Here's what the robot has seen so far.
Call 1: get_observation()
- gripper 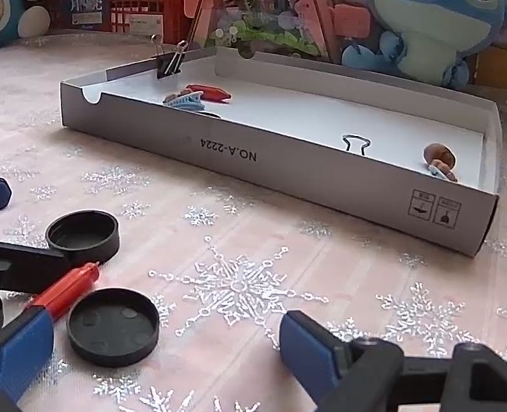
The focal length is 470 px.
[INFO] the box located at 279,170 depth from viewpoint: 10.4 in
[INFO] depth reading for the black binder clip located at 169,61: 16.8 in
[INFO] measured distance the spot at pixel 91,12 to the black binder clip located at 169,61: 13.4 in
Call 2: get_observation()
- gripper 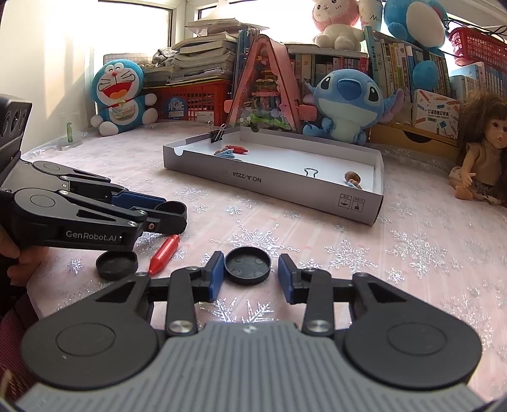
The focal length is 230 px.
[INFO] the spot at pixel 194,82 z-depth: 23.4 in
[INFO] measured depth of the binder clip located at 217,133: 16.8 in
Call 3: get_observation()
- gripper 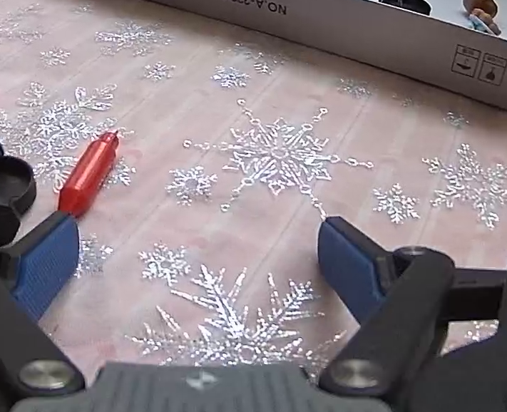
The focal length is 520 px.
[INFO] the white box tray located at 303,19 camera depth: 10.1 in
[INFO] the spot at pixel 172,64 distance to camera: 9.8 in
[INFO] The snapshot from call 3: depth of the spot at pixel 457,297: 3.6 in
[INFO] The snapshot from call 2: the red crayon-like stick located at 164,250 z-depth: 6.5 in
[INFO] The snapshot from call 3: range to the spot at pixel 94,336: 5.8 in
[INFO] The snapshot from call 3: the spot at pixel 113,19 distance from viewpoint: 11.1 in
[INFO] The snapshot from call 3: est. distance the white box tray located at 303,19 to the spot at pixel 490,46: 3.7 in
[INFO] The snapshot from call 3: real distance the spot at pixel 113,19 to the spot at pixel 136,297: 7.4 in
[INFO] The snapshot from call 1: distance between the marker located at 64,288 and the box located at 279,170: 5.4 in
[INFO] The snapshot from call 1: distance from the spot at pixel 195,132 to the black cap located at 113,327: 5.8 in
